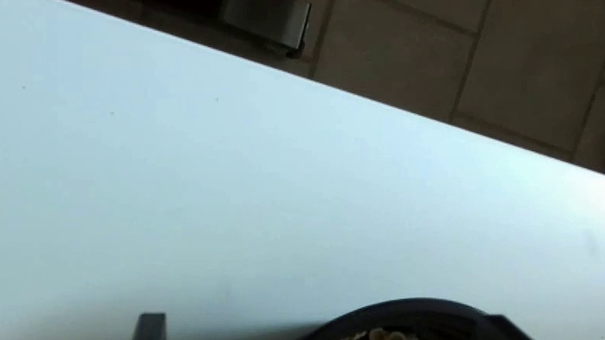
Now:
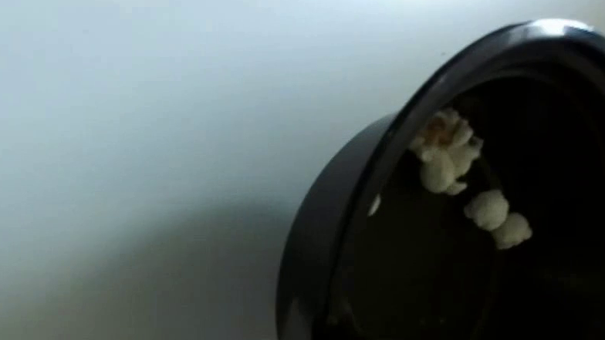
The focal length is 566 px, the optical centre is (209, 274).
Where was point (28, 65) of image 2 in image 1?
[310, 293]
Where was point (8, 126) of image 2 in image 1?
[286, 324]
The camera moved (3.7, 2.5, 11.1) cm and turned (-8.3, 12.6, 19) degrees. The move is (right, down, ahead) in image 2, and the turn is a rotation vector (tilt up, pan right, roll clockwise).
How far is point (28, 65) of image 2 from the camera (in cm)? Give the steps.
Match in image 1: (310, 293)
Lens distortion: small
With the camera's turn undone = (310, 293) rotated by (8.3, -12.6, -19) degrees = (174, 199)
Shift in x = 174 - 28 = 146 px
Pixels from centre = 174 - 209 = -35 px
Depth = (focal length * move right - pixels from centre * move ahead) / shift = (566 * 3.7 - (-35) * 11.1) / 146 = (2094.2 - (-388.5)) / 146 = 2482.7 / 146 = 17.0 cm
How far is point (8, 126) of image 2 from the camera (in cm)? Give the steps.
Match in image 1: (286, 324)
Lens distortion: small
With the camera's turn undone = (286, 324) rotated by (8.3, -12.6, -19) degrees = (161, 236)
Shift in x = 161 - 8 = 153 px
Pixels from centre = 161 - 209 = -48 px
Depth = (focal length * move right - pixels from centre * move ahead) / shift = (566 * 3.7 - (-48) * 11.1) / 153 = (2094.2 - (-532.8)) / 153 = 2627 / 153 = 17.2 cm
